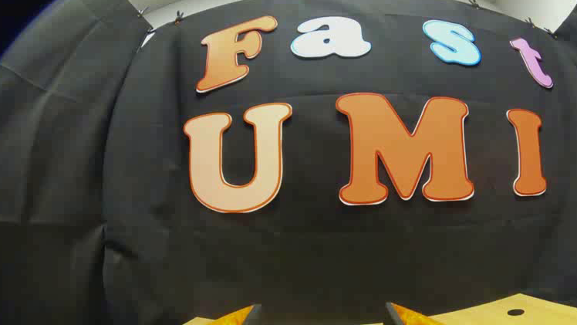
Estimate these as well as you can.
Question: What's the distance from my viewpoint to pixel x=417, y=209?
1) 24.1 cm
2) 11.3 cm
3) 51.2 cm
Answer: 3

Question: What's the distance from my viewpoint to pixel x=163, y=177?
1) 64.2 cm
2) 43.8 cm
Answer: 1

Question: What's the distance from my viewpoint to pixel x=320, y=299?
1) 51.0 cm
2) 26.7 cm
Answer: 1

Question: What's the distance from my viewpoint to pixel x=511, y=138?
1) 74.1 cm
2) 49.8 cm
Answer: 2

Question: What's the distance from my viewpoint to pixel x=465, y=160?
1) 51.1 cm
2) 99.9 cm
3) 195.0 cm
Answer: 1

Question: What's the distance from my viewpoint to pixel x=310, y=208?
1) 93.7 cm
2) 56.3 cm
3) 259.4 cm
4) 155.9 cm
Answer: 2

